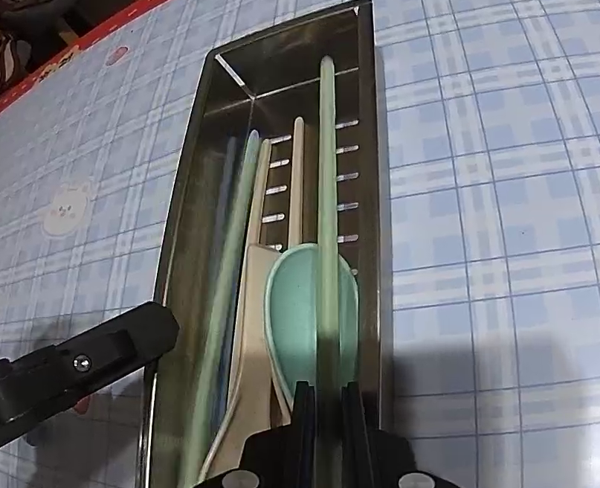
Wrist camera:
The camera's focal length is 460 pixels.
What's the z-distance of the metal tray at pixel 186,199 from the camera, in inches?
about 8 in
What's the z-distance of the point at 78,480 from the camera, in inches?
about 9 in
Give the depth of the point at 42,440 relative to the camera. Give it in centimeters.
about 24 cm
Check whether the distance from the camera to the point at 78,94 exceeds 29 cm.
yep
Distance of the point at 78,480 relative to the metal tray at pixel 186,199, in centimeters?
about 18 cm
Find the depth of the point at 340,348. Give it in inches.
about 5 in
